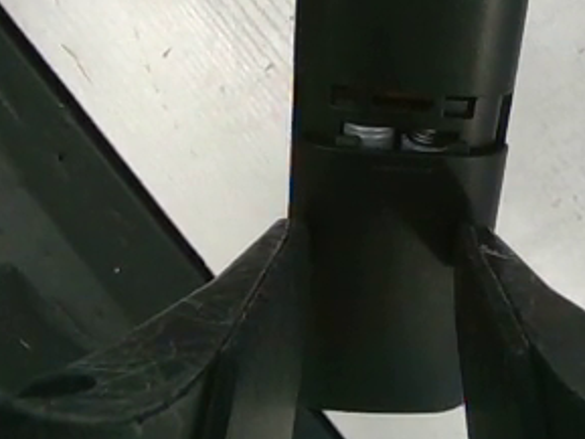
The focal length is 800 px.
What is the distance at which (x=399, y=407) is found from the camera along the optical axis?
16.4 cm

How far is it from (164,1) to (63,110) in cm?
6.2

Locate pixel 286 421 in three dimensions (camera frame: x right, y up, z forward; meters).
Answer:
(-0.001, -0.029, 0.121)

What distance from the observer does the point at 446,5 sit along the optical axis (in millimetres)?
125

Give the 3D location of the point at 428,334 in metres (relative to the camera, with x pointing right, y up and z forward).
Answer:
(0.027, -0.022, 0.157)

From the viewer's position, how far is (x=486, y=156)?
0.457 ft

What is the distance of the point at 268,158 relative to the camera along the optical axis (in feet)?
1.044

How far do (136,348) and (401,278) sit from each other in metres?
0.072

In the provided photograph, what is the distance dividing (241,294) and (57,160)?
247mm

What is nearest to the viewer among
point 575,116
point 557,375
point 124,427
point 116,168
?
point 124,427

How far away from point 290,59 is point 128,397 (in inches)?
9.63

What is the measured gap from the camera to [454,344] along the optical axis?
0.524 ft

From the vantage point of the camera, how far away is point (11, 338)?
0.368 m

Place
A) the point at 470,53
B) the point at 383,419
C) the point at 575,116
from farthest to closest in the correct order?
1. the point at 383,419
2. the point at 575,116
3. the point at 470,53

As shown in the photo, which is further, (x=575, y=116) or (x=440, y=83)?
(x=575, y=116)

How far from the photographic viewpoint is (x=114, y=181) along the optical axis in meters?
0.333

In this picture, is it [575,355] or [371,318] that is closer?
[575,355]

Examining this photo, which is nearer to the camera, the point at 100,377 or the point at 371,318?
the point at 100,377

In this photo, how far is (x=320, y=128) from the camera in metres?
0.142

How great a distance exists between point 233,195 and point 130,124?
4.9cm

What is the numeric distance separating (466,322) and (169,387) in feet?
0.195

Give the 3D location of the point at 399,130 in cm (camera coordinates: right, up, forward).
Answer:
(1.9, 1.6, 13.9)

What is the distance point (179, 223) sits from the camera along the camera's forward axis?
0.335 metres
